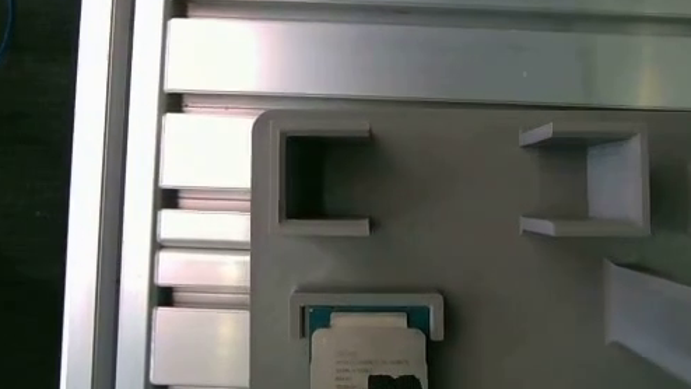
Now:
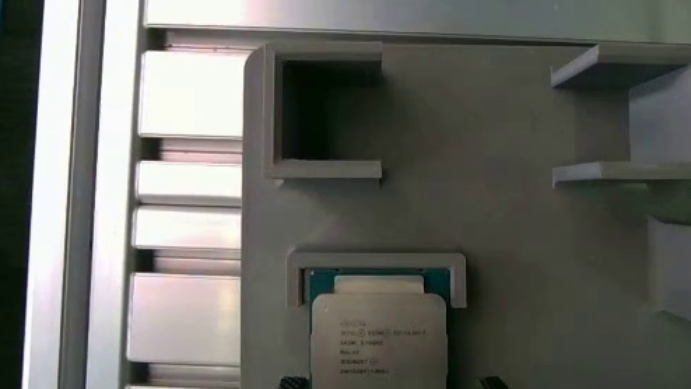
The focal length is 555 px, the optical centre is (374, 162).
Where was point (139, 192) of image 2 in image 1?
[160, 236]
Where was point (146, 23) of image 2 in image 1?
[166, 88]
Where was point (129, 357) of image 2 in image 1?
[152, 380]
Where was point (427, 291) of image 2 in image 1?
[409, 326]
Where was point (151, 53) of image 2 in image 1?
[171, 115]
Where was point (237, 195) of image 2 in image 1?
[246, 239]
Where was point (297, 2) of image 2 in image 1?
[300, 70]
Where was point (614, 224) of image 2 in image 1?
[574, 266]
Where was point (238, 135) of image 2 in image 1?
[246, 187]
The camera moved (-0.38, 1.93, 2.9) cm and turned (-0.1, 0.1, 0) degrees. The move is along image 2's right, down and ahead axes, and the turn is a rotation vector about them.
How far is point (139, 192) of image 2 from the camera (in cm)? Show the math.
Same point in image 1: (160, 236)
Lens distortion: small
Corrected for the turn = (160, 236) rotated by (0.1, -0.1, 0) degrees = (159, 235)
Parallax in y = 235 - 192 = 43 px
Pixels from centre = 235 - 162 = 73 px
Depth = (focal length * move down - pixels from centre * move ahead) / parallax = (555 * 1.93 - 73 * 2.9) / 43 = (1071.15 - 211.7) / 43 = 859.45 / 43 = 20.0 cm
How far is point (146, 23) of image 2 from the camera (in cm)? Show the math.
Same point in image 1: (166, 88)
Lens distortion: small
Corrected for the turn = (166, 88) rotated by (0.1, -0.1, 0) degrees = (165, 87)
Parallax in y = 87 - 23 = 64 px
Pixels from centre = 87 - 162 = -75 px
Depth = (focal length * move down - pixels from centre * move ahead) / parallax = (555 * 1.93 - (-75) * 2.9) / 64 = (1071.15 - (-217.5)) / 64 = 1288.65 / 64 = 20.1 cm
